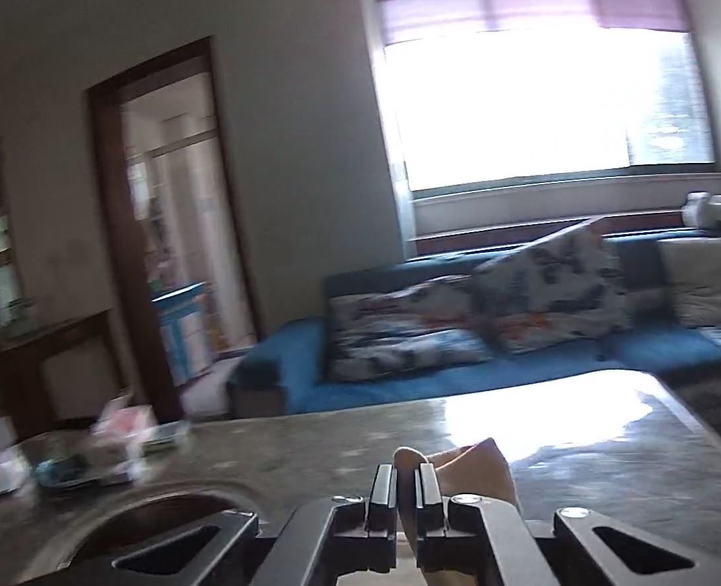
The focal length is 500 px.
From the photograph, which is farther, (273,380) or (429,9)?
(429,9)

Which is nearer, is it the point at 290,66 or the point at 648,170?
the point at 290,66

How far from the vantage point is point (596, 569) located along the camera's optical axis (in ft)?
0.197

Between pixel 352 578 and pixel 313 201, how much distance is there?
2077 mm

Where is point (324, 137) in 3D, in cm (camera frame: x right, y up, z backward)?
(-17.6, 72.9, -223.8)

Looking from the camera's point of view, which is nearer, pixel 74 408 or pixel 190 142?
pixel 74 408

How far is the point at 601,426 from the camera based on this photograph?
19.58 inches

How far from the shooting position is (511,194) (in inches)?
107.35

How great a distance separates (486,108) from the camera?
109.45 inches

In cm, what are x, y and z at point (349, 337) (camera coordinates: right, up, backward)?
(-4.5, -18.0, -200.3)

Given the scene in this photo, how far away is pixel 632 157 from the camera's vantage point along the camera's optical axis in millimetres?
2658

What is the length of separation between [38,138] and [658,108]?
3803 mm

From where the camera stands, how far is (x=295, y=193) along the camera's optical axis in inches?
90.67

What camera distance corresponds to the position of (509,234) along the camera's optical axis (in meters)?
2.505

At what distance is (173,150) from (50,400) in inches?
100.46

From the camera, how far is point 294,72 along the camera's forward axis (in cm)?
219.9

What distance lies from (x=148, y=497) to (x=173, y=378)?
7.832ft

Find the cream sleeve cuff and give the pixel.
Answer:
(469,462)
